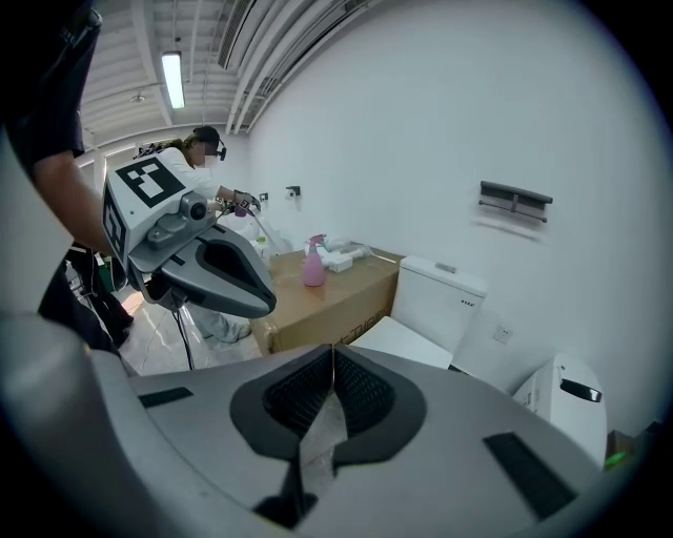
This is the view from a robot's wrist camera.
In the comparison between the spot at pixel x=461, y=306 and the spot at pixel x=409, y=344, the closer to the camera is the spot at pixel x=461, y=306.
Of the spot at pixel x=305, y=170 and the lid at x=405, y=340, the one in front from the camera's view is the lid at x=405, y=340.
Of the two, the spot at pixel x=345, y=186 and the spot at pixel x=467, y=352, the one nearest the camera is the spot at pixel x=467, y=352.
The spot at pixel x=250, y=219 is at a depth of 3335 mm.
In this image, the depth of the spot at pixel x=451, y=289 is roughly 508 mm.
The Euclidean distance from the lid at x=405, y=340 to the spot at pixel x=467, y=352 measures 517 mm.
